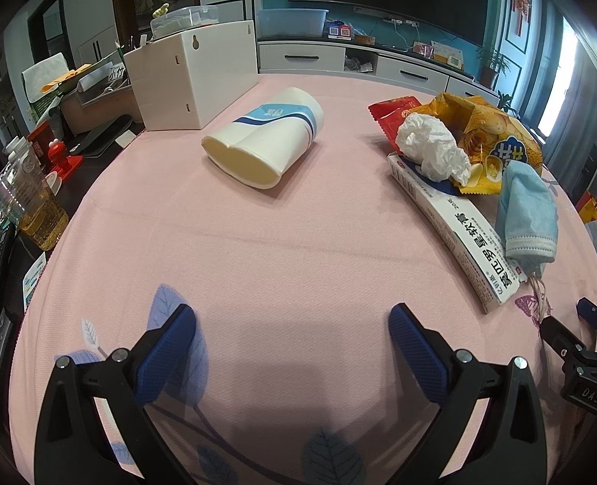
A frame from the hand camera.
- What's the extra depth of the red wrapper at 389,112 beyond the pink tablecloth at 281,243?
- Roughly 0.043 m.
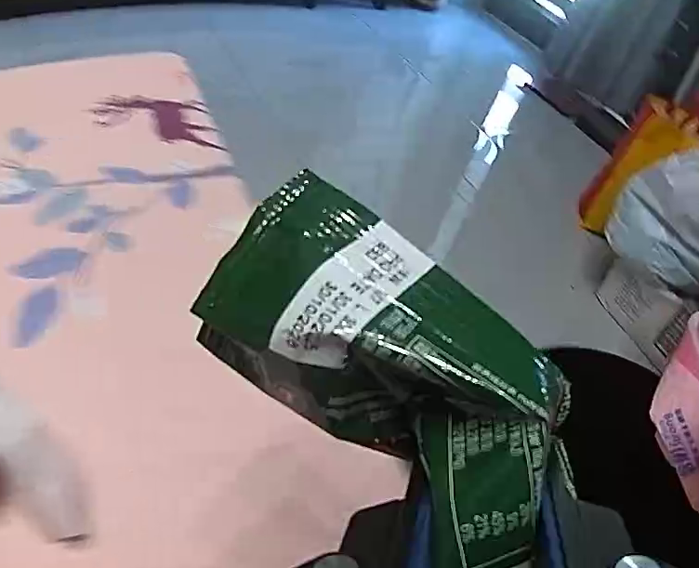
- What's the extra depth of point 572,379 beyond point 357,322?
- Roughly 0.261 m.
